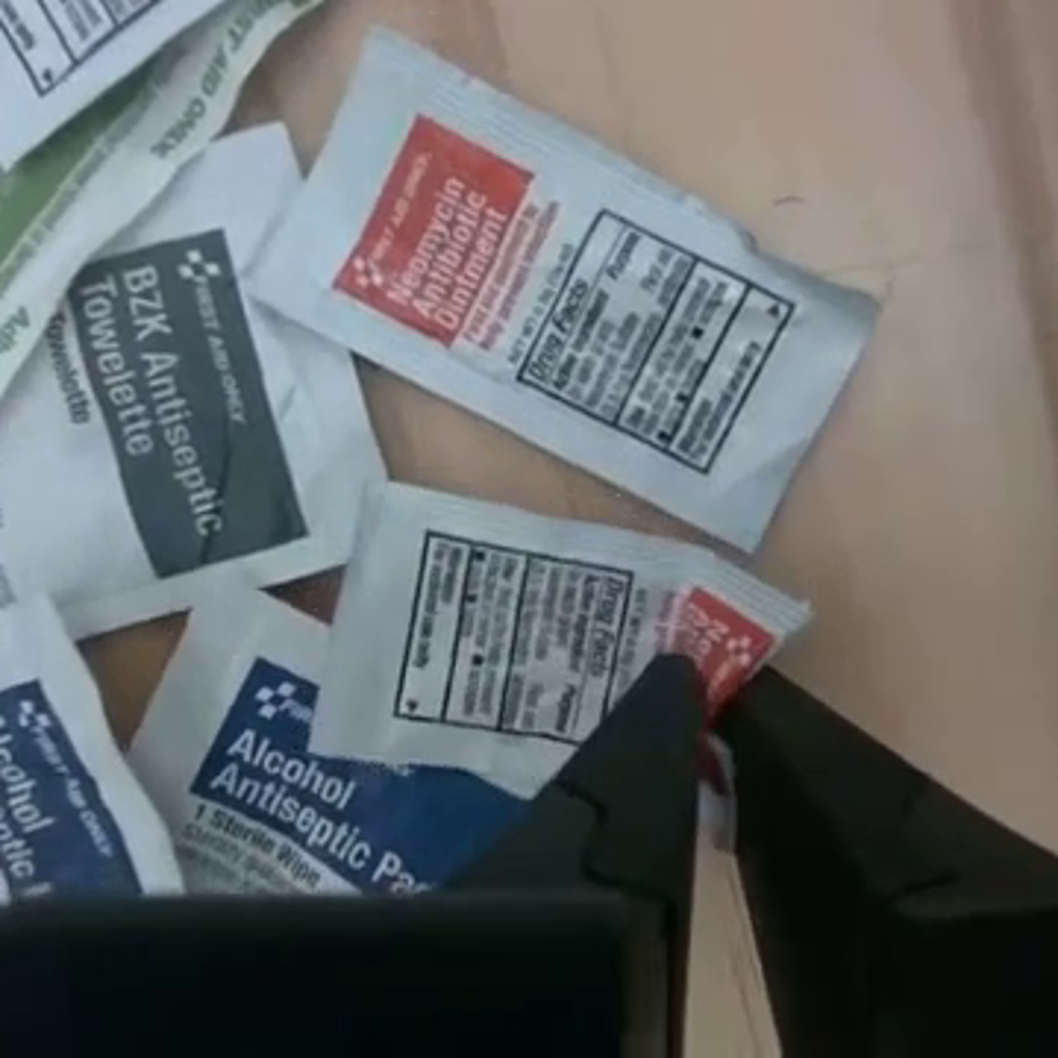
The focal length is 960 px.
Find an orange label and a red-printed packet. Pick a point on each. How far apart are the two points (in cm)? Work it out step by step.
Orange label: pixel (427, 251), depth ~ 10.4 cm
Red-printed packet: pixel (486, 251), depth ~ 10.4 cm
Offset across the image ~ 0.6 cm
Depth offset = 10.4 - 10.4 = 0.0 cm
Straight-line distance = sqrt(offset across the image**2 + depth offset**2) = sqrt(0.6**2 + 0.0**2) = 0.6 cm
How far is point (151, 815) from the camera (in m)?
0.107
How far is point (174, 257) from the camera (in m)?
0.105
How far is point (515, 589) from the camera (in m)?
0.103
